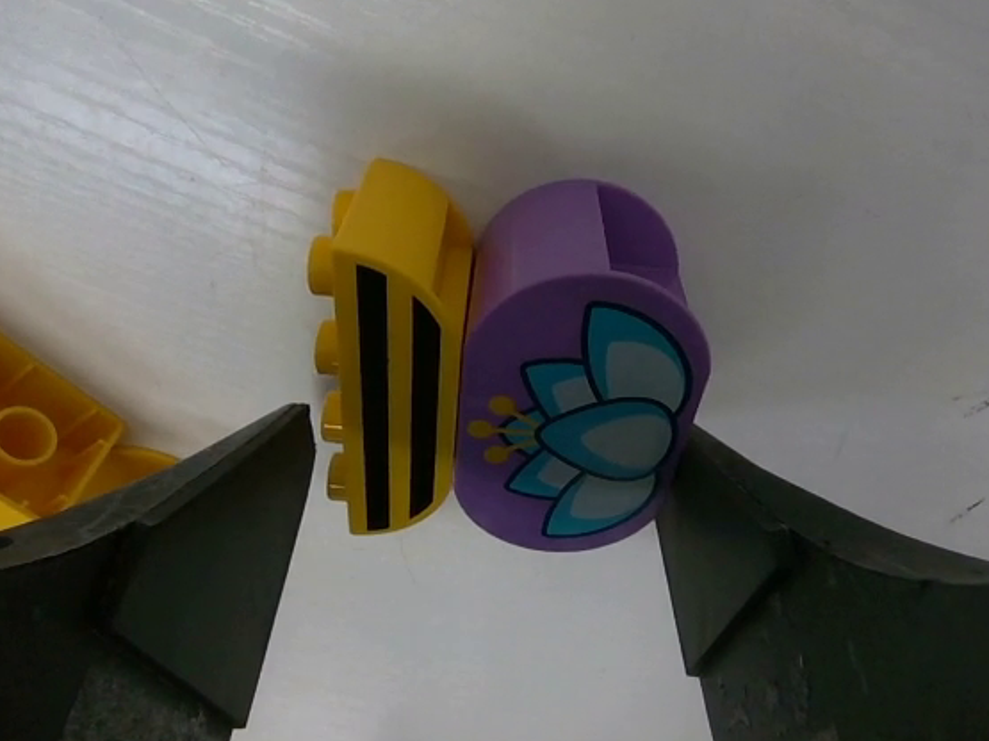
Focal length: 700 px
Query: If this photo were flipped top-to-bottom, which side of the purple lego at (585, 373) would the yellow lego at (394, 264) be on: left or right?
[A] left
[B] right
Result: A
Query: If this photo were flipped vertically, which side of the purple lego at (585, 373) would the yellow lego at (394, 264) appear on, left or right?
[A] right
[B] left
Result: B
